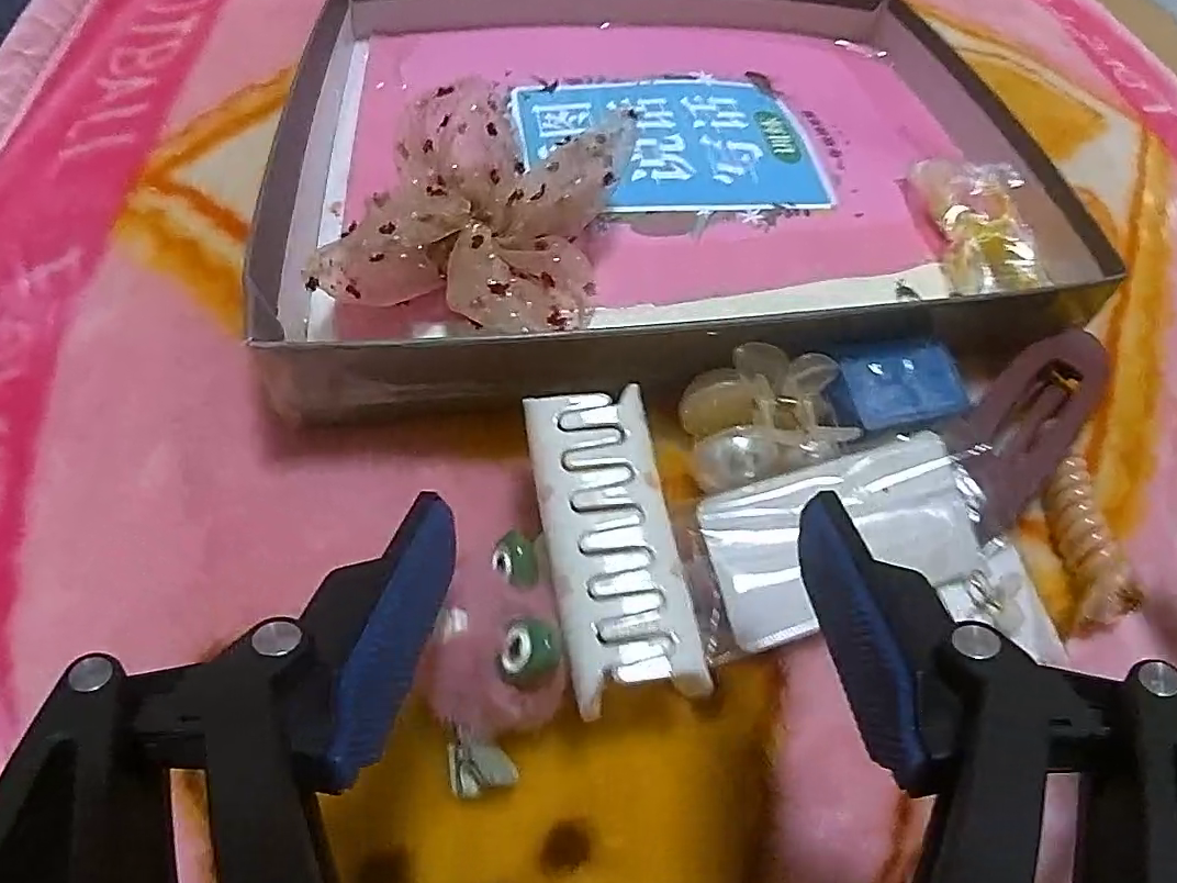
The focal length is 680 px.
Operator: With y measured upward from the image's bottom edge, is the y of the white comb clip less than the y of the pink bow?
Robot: Yes.
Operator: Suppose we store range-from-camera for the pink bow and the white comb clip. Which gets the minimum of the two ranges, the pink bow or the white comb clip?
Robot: The white comb clip.
